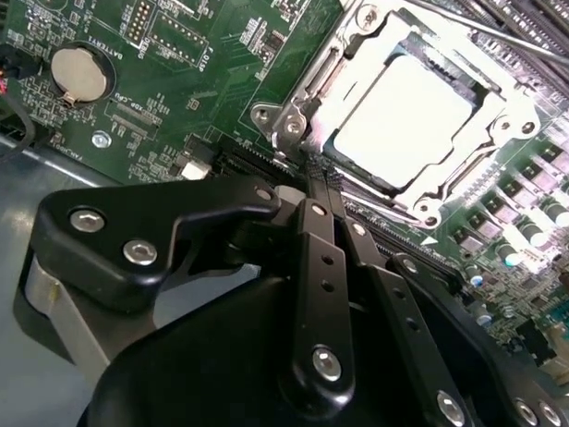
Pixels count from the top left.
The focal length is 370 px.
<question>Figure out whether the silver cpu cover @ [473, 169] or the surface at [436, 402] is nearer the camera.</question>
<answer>surface at [436, 402]</answer>
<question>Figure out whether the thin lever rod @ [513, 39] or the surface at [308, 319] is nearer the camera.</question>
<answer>surface at [308, 319]</answer>
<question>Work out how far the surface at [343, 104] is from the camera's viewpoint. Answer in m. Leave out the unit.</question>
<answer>0.139</answer>
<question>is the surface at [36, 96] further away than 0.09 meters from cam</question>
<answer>Yes.</answer>
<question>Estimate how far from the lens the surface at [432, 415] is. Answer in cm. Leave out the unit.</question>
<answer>6.1</answer>
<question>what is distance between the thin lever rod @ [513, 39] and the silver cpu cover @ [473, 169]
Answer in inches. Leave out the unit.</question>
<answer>2.0</answer>
